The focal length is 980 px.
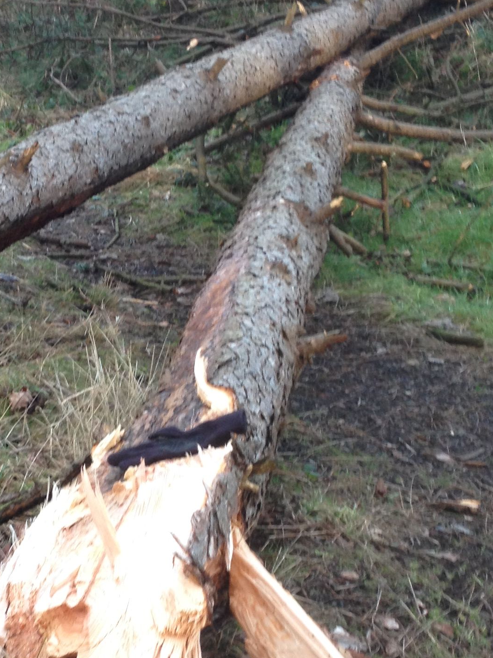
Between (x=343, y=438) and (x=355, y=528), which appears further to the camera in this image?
(x=343, y=438)

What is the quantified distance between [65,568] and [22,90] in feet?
24.5

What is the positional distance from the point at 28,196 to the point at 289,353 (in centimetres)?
153

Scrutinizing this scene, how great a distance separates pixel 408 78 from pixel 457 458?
4.76 m

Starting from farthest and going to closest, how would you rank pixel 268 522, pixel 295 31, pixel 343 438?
pixel 295 31
pixel 343 438
pixel 268 522

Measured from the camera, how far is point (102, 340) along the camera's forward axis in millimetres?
4316

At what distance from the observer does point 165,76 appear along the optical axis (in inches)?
221

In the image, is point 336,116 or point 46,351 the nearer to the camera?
point 46,351

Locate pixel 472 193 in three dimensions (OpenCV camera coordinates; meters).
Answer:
(1.40, -0.83, 6.45)

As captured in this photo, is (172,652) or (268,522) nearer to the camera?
(172,652)

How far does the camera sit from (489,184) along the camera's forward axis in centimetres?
654

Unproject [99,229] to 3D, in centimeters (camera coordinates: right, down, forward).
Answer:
(-97, -64, 640)

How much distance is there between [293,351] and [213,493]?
1206 mm

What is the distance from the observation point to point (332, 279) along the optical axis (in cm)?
550

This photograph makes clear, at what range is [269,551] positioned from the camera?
9.65 feet

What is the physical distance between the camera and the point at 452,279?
5.45 metres

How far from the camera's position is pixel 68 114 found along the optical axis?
8154 millimetres

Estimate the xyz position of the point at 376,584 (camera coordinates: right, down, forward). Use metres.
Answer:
(0.37, 0.75, 2.86)

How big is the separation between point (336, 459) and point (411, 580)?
0.75 m

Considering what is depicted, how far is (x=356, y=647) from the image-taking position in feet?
8.43

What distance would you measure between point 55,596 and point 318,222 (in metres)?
3.04

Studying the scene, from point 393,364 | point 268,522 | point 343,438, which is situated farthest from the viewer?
point 393,364

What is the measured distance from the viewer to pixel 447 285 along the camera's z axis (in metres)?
5.40
